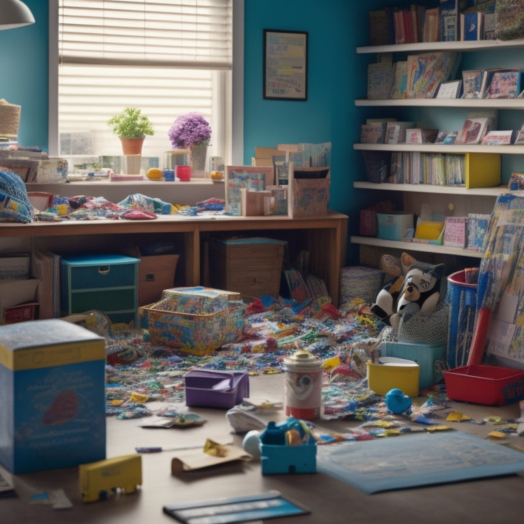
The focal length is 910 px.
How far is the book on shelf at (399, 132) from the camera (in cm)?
623.0
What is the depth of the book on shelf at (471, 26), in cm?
567.6
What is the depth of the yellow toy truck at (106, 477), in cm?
293.2
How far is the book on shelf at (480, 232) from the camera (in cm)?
557.4
